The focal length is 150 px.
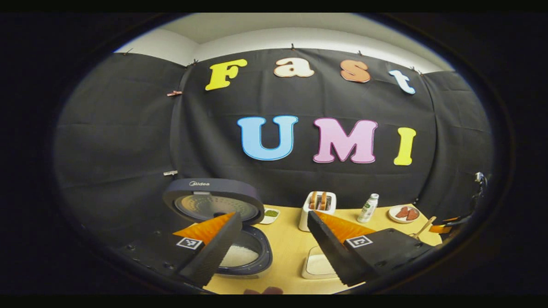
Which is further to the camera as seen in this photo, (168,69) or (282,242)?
(168,69)

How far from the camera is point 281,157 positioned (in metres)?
0.811

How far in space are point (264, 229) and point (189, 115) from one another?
2.942ft

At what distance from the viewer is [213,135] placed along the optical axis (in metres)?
0.837

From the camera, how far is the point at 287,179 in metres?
0.829

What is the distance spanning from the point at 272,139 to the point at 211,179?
57.6 centimetres

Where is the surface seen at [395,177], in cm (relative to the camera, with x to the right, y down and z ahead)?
(75.3, 16.6, 66.5)

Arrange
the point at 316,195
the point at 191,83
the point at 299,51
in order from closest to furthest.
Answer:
the point at 316,195
the point at 299,51
the point at 191,83

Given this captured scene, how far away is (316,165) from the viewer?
78.7 cm

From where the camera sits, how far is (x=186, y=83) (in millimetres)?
797

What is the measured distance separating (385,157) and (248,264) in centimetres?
86.2

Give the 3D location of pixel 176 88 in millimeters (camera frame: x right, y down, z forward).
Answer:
(-725, -559, 816)

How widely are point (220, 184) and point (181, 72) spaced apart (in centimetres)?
113.7

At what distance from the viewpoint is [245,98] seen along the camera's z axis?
0.775 meters

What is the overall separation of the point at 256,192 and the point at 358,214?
684 mm

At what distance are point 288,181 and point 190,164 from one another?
67.8 cm

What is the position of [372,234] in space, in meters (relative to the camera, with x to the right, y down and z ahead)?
(0.067, 0.062, 0.069)

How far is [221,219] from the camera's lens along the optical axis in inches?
4.82

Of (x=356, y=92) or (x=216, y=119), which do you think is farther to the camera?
(x=216, y=119)

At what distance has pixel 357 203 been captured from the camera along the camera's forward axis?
744 mm

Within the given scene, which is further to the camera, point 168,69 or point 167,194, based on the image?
point 168,69

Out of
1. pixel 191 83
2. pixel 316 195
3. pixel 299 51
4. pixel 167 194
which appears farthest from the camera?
pixel 191 83

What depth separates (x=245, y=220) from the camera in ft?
1.254
